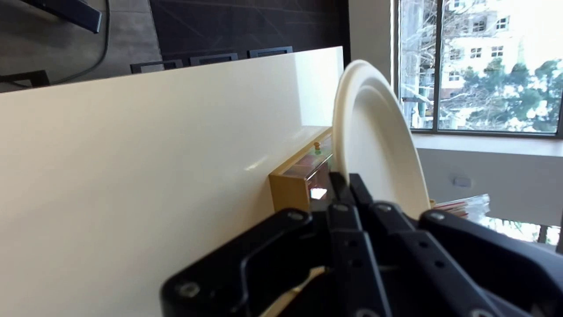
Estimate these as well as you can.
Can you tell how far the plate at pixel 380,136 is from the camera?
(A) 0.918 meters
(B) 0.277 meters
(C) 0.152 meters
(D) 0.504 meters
B
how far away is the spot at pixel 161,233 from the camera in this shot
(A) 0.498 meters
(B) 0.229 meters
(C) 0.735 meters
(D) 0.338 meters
A
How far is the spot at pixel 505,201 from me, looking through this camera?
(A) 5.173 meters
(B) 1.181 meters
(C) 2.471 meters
C
